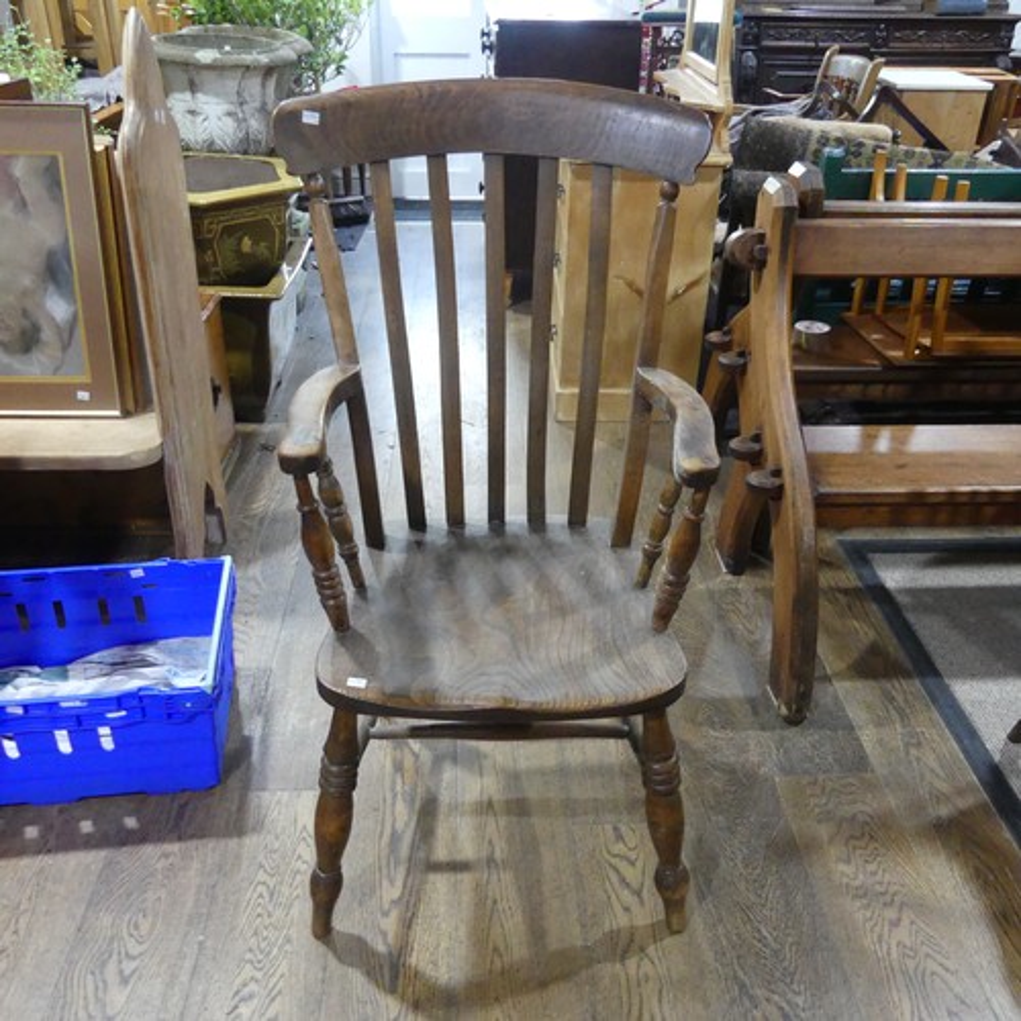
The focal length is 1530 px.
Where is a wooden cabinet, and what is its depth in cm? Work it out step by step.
Location: (570, 66)
Edges: (515, 299), (580, 21)
Size in pixels = √((580 - 515)² + (299 - 21)²) = 285 px
True size ≈ 77.8 cm
Distance from the camera = focal length × true size / size in pixels = 1530 × 77.8 / 285 = 417.7 cm
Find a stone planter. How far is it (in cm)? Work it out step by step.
Location: (227, 84)
Edges: (174, 115), (305, 39)
Size in pixels = √((305 - 174)² + (115 - 39)²) = 151 px
True size ≈ 38.8 cm
Distance from the camera = focal length × true size / size in pixels = 1530 × 38.8 / 151 = 393.1 cm
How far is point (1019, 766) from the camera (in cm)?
257.9
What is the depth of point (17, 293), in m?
2.68
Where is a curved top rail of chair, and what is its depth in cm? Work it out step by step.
Location: (491, 123)
Edges: (274, 123), (707, 127)
Size in pixels = √((707 - 274)² + (127 - 123)²) = 433 px
True size ≈ 61.6 cm
Distance from the camera = focal length × true size / size in pixels = 1530 × 61.6 / 433 = 217.7 cm
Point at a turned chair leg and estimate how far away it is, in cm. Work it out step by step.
Location: (333, 817)
Edges: (319, 938), (346, 711)
Size in pixels = √((346 - 319)² + (938 - 711)²) = 229 px
True size ≈ 32.3 cm
Distance from the camera = focal length × true size / size in pixels = 1530 × 32.3 / 229 = 215.8 cm
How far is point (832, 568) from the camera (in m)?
3.13
